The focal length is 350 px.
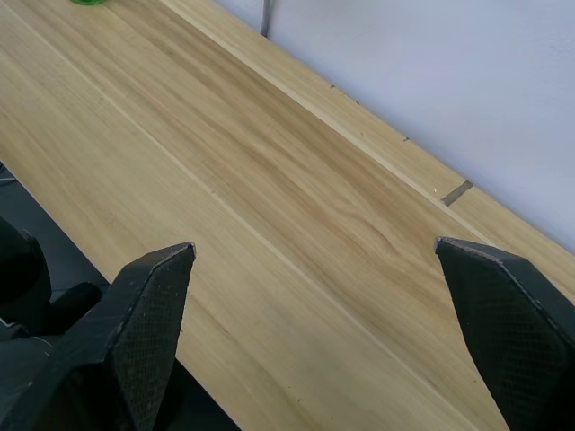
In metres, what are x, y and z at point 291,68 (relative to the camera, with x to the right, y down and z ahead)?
(0.005, -0.165, 0.391)

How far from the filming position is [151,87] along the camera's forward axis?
33.6 cm

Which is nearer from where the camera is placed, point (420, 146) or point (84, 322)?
point (84, 322)

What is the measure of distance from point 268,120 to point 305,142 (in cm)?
4.3

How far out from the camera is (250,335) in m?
0.236

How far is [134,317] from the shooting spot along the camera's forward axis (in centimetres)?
6.4

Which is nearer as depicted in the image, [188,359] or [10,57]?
[188,359]

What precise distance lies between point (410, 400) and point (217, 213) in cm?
19.1

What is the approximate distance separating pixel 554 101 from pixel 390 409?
0.266 m

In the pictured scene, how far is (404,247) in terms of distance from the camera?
29.5 cm

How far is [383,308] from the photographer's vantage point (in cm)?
26.2

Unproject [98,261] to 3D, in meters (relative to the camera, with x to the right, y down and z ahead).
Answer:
(-0.131, 0.032, 0.243)

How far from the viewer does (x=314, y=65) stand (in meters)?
0.413

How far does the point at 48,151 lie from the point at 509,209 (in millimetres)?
427

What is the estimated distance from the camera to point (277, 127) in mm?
339

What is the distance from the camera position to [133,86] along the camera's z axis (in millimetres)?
332

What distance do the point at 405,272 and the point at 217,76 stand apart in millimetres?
264

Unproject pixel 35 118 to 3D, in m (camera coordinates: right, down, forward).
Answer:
(-0.214, -0.083, 0.295)

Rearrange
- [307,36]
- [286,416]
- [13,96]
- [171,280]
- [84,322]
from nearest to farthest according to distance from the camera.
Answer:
[84,322], [171,280], [286,416], [13,96], [307,36]

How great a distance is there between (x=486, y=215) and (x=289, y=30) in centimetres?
29.8

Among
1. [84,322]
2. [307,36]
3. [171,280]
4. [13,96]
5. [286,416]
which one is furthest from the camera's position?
[307,36]

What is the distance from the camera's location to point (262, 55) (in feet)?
1.289

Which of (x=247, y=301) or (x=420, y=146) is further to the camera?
(x=420, y=146)
